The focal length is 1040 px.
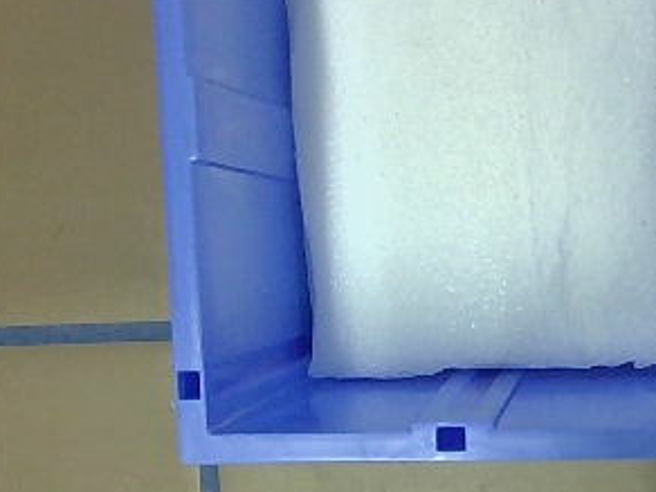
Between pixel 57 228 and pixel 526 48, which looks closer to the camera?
pixel 526 48

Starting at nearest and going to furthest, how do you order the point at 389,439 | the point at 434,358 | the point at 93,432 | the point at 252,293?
the point at 389,439 → the point at 252,293 → the point at 434,358 → the point at 93,432

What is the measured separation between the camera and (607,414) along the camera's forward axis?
368 millimetres

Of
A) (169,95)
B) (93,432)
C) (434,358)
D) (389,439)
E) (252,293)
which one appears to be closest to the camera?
(389,439)

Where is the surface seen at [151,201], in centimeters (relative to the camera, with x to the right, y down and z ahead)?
(-8.6, -2.1, 53.5)

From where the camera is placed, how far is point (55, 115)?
547mm

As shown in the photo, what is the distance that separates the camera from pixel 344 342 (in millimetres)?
474

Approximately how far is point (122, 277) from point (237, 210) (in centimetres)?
14.0

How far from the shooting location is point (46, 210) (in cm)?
54.9

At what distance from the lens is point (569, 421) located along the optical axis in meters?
0.359

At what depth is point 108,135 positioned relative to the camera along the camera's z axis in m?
0.540

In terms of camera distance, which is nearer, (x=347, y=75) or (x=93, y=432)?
(x=347, y=75)

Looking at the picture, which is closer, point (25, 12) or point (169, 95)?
point (169, 95)

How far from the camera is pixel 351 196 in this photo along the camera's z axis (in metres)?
0.474

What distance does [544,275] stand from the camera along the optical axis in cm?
45.2

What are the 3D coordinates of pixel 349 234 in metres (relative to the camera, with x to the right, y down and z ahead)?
(0.010, -0.005, 0.474)

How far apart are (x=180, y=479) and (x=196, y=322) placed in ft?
0.587

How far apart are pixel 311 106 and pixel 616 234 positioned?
148 mm

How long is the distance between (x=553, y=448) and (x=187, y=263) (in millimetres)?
145

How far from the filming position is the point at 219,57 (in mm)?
413

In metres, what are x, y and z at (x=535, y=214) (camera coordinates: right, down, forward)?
(0.091, -0.014, 0.453)

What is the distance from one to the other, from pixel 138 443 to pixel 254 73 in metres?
0.205
